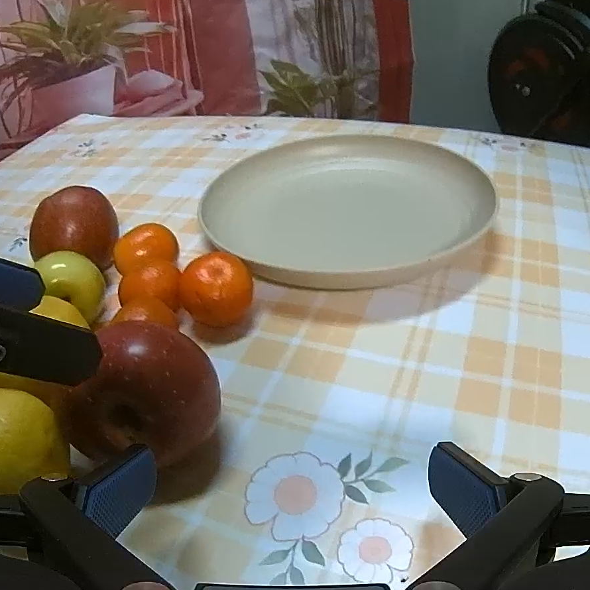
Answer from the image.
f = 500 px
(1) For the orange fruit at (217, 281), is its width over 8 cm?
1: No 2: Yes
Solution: 1
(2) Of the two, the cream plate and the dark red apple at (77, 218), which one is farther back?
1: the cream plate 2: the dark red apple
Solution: 1
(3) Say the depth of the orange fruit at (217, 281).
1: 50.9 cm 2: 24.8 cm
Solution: 2
